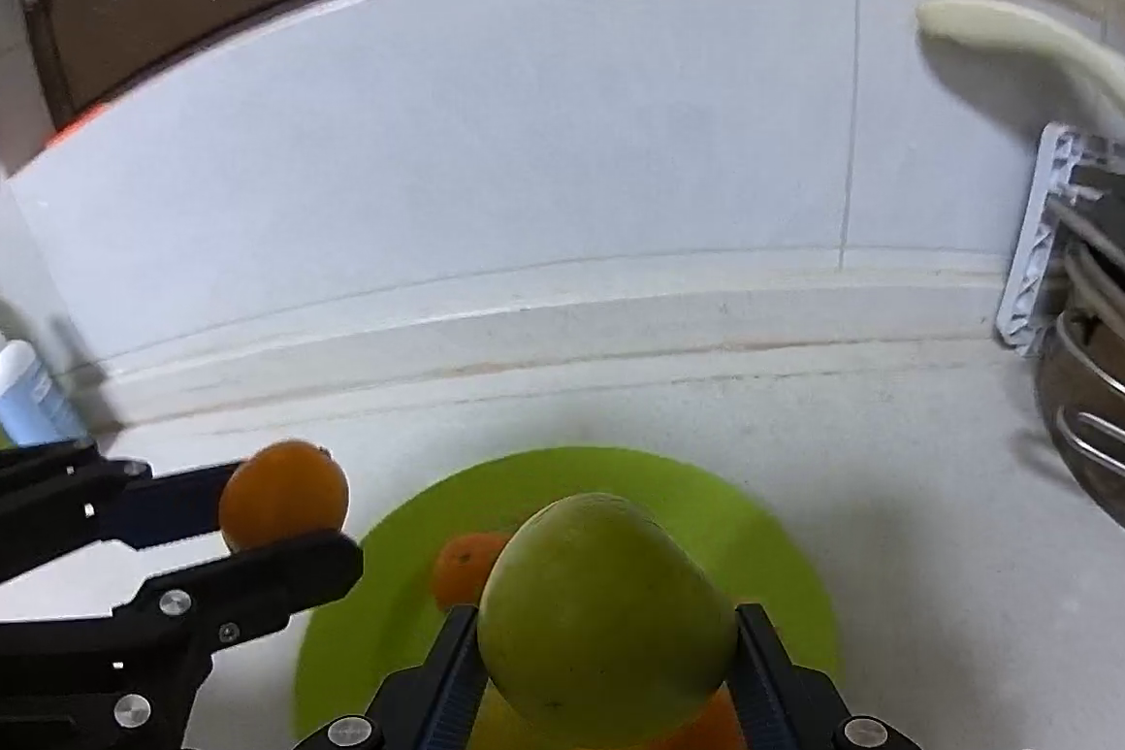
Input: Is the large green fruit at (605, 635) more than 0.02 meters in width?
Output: yep
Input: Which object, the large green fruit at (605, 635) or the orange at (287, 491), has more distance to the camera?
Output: the orange
